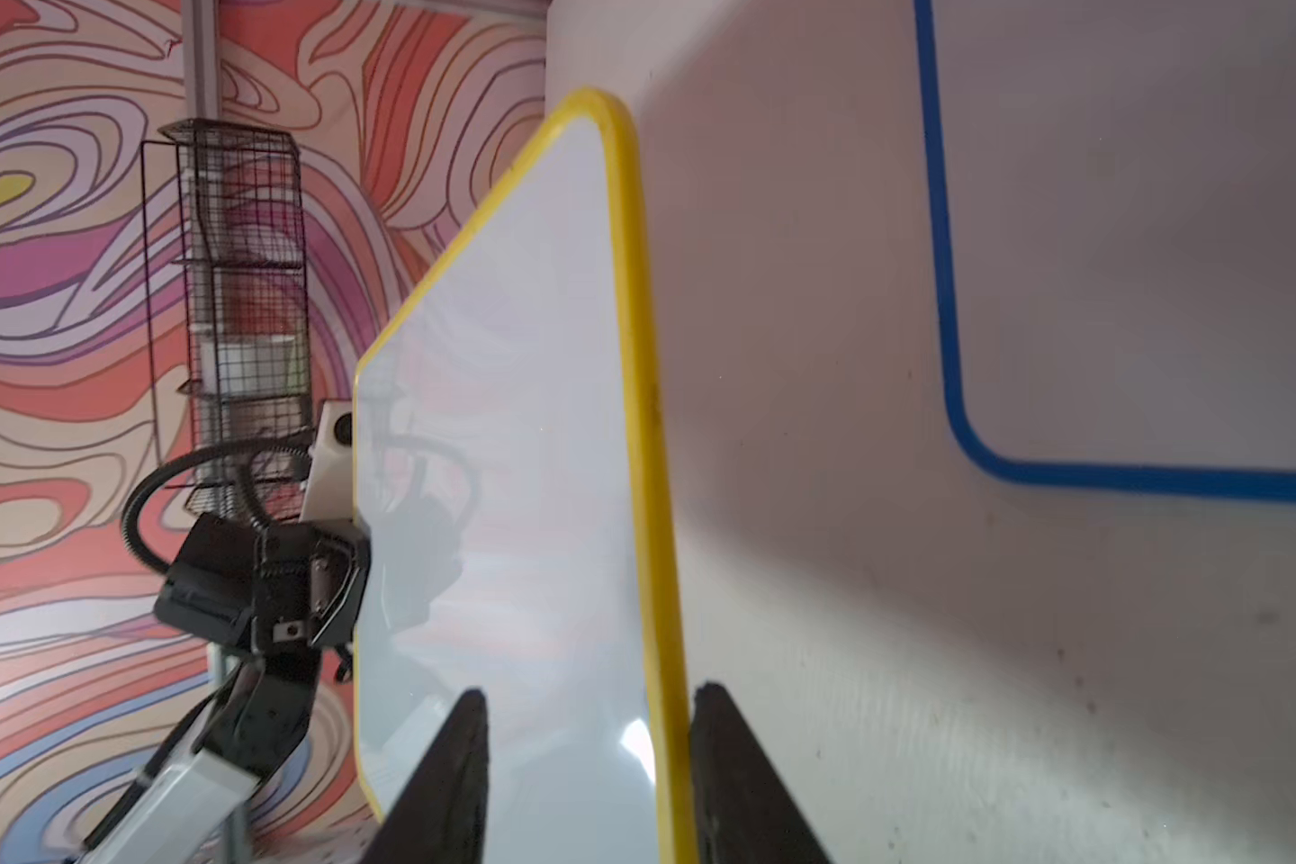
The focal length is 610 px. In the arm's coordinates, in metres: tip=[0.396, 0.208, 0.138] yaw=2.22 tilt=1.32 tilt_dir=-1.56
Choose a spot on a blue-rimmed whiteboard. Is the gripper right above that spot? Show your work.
Blue-rimmed whiteboard: at (1211, 162)
Going straight down, the gripper lands at: (643, 715)
Gap right in the image ≈ 0.027 m
Gap up in the image ≈ 0.094 m
Image right, in the arm's axes = (cos(yaw), sin(yaw)) = (cos(2.22), sin(2.22)) = (-0.605, 0.797)
Image up, in the arm's axes = (-sin(yaw), cos(yaw)) = (-0.797, -0.605)
Move = gap right × image right + gap up × image up = 0.027 × (-0.605, 0.797) + 0.094 × (-0.797, -0.605) = (-0.091, -0.035) m
Target = tip + move = (0.396, 0.208) + (-0.091, -0.035) = (0.305, 0.173) m
Distance to move = √((-0.091)² + (-0.035)²) = 0.097 m
Lined up (within 0.02 m)? 0.097 ≥ 0.02, so no
